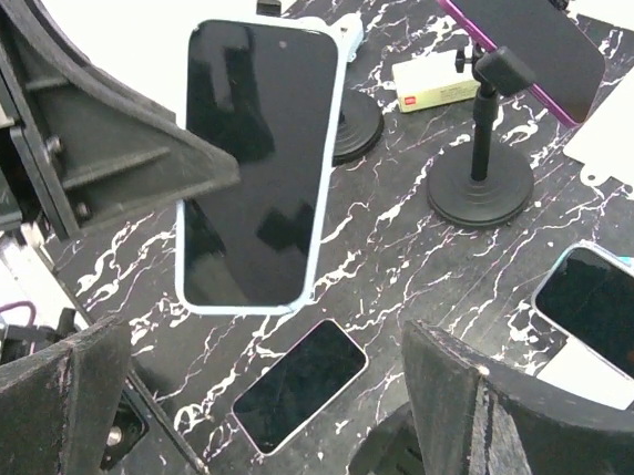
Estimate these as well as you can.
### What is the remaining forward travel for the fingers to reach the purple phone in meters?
0.258 meters

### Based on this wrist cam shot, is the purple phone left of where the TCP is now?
no

